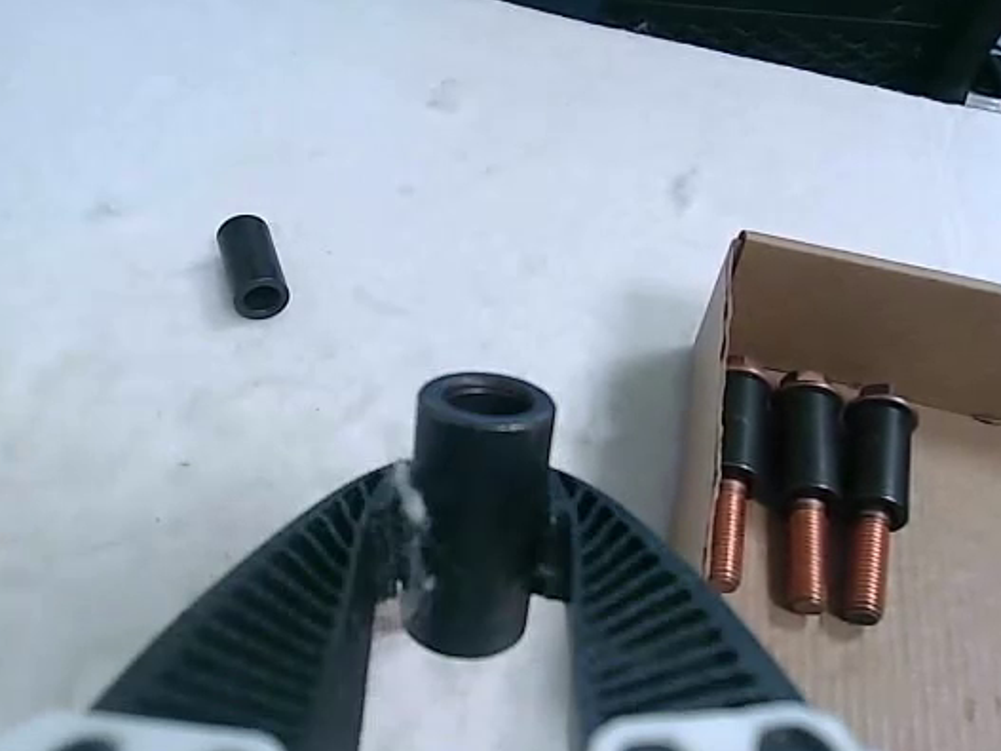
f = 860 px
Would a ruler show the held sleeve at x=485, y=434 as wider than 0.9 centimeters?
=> Yes.
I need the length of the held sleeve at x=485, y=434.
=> 4.4 centimeters.
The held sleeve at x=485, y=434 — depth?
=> 12.0 centimeters.
